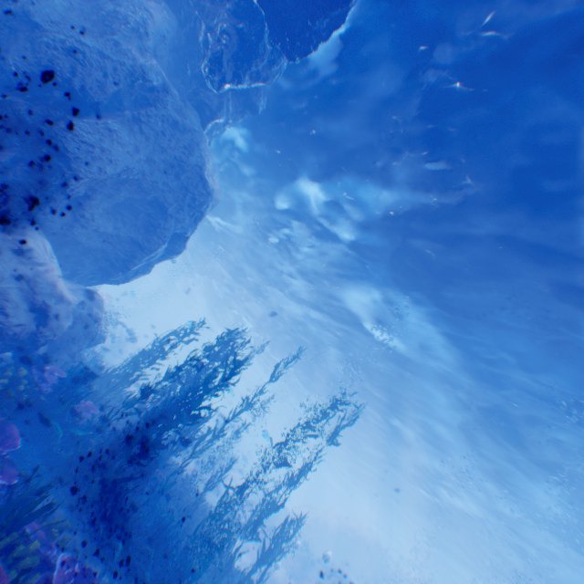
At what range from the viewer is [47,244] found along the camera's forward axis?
9125 millimetres

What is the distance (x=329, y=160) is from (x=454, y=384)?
11.6 meters

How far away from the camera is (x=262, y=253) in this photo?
2034cm

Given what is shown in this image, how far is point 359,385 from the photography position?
21.4 m

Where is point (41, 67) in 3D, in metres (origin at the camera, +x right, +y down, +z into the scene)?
(-6.88, -6.17, 8.02)

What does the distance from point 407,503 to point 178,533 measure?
28008 mm

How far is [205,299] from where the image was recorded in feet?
136

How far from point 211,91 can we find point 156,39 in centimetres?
209

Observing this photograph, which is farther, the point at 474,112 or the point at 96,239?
the point at 96,239

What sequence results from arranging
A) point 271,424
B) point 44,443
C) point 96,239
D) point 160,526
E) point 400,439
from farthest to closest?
point 271,424 → point 400,439 → point 96,239 → point 160,526 → point 44,443

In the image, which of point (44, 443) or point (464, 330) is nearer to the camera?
point (44, 443)

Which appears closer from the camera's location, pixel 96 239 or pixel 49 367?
pixel 49 367

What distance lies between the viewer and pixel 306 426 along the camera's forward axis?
10234mm

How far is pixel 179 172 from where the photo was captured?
1118 centimetres

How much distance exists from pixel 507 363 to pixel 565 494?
7417mm

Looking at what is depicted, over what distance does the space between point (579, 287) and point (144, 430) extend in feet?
42.2

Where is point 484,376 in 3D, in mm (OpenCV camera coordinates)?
(8027, 3527, 12203)

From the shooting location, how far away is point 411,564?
44.5 meters

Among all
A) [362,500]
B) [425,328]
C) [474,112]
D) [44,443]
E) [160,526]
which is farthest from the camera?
[362,500]

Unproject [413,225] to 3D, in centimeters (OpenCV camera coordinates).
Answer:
(438, -238, 1049)

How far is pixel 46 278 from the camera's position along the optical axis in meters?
8.26

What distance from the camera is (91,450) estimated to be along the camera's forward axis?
8.98 metres

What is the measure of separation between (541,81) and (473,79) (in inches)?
54.9
